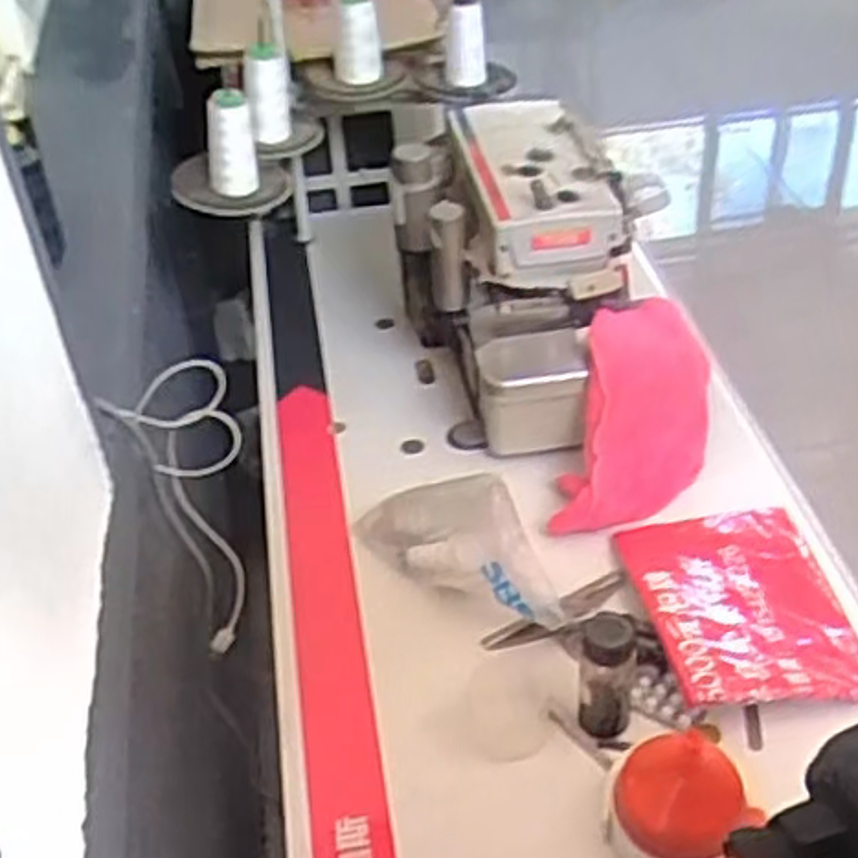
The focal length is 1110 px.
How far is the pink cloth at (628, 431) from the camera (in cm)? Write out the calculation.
Edge pixels: (661, 296), (611, 528)
Physical size: about 23.7 cm
Size in pixels = sqrt((661 - 611)^2 + (528 - 296)^2) = 237 px
Distance from the camera = focal length * physical size / size in pixels = 1110 * 23.7 / 237 = 111.0 cm
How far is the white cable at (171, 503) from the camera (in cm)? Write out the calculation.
Edge pixels: (100, 397), (222, 654)
Physical size: about 24.5 cm
Size in pixels = sqrt((222 - 100)^2 + (654 - 397)^2) = 284 px
Distance from the camera = focal length * physical size / size in pixels = 1110 * 24.5 / 284 = 95.8 cm
